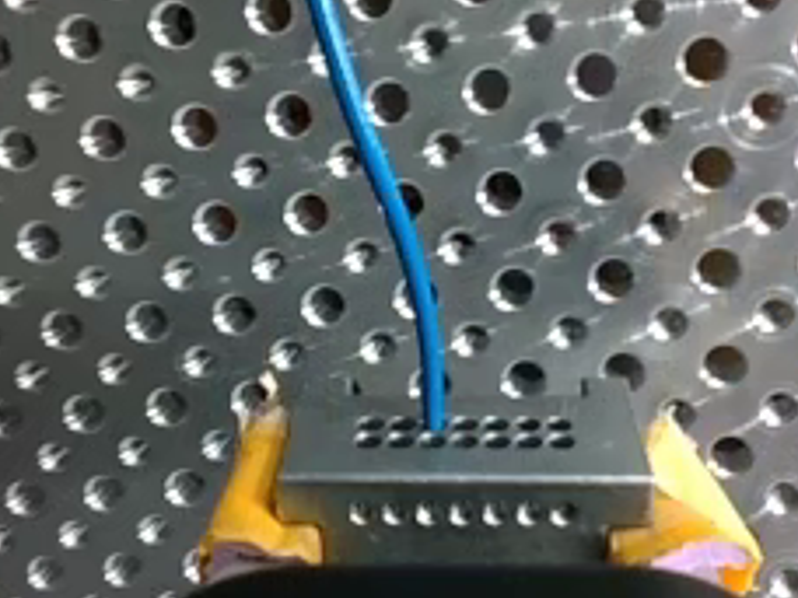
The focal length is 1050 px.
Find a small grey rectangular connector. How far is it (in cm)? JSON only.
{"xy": [509, 487], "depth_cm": 12.3}
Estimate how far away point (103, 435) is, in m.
0.24
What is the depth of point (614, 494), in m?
0.12
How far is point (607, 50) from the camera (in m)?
0.20
